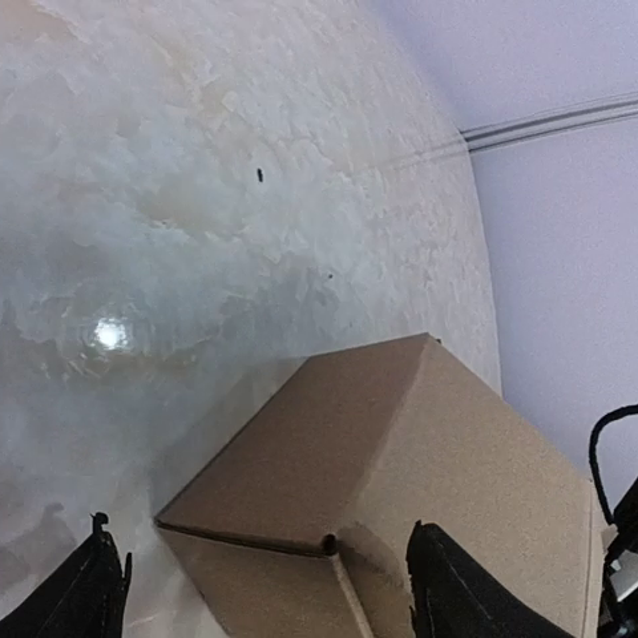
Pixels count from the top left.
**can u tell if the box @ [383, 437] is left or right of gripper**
Right, no doubt.

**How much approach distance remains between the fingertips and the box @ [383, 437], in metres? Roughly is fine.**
About 0.04 metres.

